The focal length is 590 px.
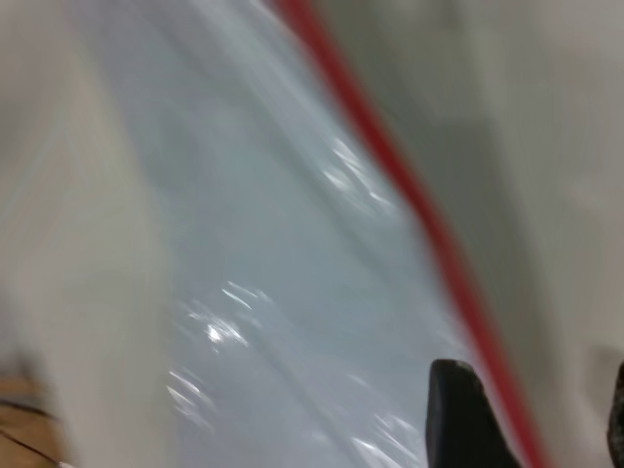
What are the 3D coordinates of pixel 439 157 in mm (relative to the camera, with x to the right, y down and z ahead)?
(65, -40, 293)

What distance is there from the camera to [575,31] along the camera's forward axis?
10.34 inches

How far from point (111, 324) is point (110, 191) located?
93mm

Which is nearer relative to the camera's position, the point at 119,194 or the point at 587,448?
the point at 587,448

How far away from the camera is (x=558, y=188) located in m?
0.262

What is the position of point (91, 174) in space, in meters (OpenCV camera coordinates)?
(-0.155, -0.047, 0.429)

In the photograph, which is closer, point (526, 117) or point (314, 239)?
point (526, 117)

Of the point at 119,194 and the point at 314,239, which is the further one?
the point at 119,194

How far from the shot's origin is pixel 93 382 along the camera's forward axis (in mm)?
414

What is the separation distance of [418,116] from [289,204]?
3.45 inches

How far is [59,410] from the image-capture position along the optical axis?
0.430 meters

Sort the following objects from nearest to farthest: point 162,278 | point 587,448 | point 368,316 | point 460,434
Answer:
point 460,434 < point 587,448 < point 368,316 < point 162,278

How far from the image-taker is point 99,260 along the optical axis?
1.402 ft

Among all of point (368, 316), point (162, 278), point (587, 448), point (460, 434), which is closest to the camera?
point (460, 434)

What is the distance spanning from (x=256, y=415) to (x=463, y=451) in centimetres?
26.0

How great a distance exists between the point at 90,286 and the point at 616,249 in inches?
13.36

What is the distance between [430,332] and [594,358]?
0.071m

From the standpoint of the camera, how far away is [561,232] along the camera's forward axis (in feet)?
0.854

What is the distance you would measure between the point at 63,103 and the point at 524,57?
31.7 cm

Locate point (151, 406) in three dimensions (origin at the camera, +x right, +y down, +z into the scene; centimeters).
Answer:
(-10.0, 10.8, 38.7)

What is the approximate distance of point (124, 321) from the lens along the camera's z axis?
407 mm

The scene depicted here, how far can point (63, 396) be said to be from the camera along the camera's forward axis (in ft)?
1.405

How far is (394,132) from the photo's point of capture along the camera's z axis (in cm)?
30.7
